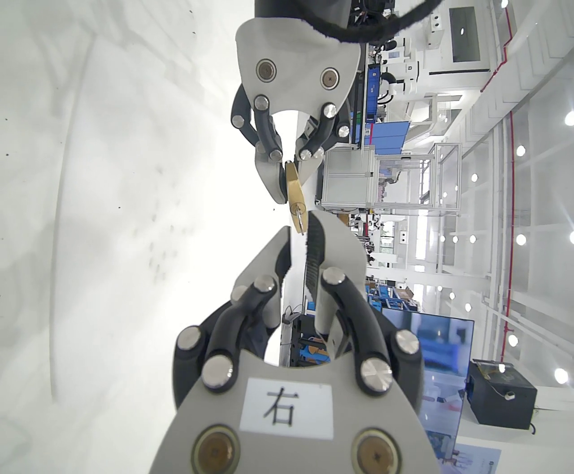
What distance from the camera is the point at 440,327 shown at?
195.0 centimetres

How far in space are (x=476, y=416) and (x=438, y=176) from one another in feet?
10.58

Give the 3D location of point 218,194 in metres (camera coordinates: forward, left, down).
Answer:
(0.306, 0.104, -0.048)

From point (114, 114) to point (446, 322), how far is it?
8.523 feet

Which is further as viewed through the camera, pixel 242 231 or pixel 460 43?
pixel 460 43

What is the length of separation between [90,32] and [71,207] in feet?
0.47

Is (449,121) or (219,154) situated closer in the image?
(219,154)

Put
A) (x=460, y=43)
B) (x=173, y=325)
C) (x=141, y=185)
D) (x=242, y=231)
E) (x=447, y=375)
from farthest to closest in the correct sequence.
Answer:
(x=460, y=43) → (x=447, y=375) → (x=242, y=231) → (x=173, y=325) → (x=141, y=185)

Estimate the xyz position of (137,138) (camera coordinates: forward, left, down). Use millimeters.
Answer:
(197, 148, -86)

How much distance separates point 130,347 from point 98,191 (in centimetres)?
15.4

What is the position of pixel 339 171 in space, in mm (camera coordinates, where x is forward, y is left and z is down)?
(3142, -723, -816)

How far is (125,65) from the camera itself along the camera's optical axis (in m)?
0.18

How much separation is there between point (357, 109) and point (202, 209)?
3.04 m

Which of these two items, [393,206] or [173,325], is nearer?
[173,325]

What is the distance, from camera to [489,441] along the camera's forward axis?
2.02 meters

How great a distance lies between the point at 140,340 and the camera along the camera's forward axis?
0.21 meters

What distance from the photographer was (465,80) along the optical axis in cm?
488.0

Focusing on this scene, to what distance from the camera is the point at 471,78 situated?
4833mm

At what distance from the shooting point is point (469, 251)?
541.8cm

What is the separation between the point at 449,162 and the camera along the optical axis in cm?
302.6

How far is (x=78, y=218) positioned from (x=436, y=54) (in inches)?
293.21

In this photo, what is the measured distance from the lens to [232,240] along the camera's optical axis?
34.3 centimetres

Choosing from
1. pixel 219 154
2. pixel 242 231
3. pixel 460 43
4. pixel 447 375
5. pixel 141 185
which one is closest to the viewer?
pixel 141 185
